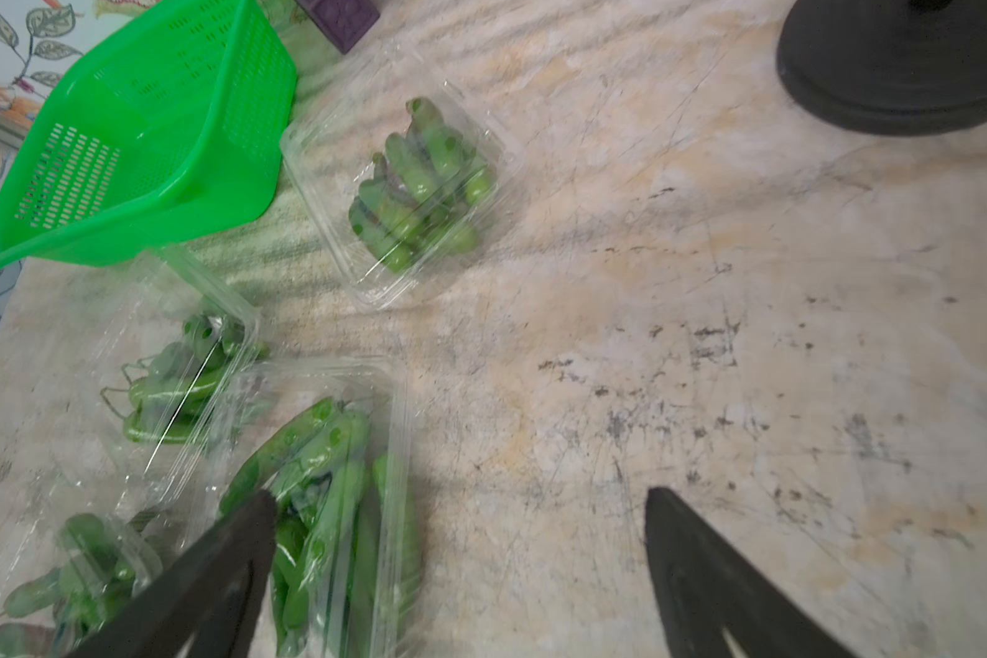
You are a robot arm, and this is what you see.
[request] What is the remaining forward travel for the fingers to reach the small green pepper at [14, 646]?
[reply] 82 mm
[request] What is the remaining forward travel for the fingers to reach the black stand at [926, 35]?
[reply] 180 mm
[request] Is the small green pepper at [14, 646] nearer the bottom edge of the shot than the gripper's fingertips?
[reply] yes
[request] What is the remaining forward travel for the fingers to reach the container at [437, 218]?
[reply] 212 mm
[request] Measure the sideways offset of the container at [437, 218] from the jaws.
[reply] left 17 mm
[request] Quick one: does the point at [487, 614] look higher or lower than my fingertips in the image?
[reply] lower
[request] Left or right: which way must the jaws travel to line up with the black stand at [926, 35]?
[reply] right
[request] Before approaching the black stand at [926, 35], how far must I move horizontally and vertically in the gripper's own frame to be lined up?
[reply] right 236 mm; up 98 mm
